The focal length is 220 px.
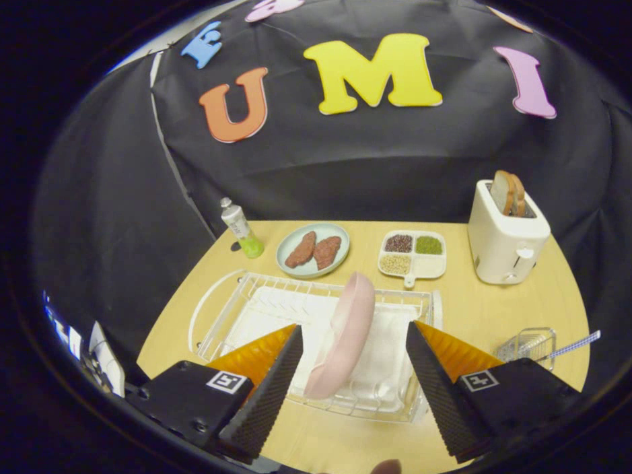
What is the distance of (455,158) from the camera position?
488 millimetres

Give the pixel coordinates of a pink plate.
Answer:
(344, 335)

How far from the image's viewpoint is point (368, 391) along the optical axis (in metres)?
0.255

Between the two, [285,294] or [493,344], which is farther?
[285,294]

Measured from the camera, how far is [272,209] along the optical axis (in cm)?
85.3

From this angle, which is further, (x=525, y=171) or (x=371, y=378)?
(x=525, y=171)

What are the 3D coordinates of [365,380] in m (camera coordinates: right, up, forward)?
(0.068, -0.273, 0.278)

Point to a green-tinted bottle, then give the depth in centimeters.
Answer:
(242, 231), 58.6 centimeters

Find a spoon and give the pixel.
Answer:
[576,344]

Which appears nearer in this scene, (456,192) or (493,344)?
(493,344)

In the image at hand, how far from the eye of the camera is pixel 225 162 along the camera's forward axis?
755mm

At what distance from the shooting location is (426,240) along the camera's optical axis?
0.512 m

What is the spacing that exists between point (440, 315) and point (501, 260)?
204mm

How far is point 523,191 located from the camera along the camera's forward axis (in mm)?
256

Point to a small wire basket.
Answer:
(527, 345)

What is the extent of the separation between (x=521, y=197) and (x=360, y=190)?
48.6 centimetres

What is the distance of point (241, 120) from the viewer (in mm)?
612

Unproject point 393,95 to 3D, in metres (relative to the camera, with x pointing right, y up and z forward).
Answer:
(0.180, 0.441, 0.431)

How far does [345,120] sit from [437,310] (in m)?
0.582

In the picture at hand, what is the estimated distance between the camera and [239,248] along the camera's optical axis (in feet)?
2.390

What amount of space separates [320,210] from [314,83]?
50.9cm

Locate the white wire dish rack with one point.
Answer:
(242,301)
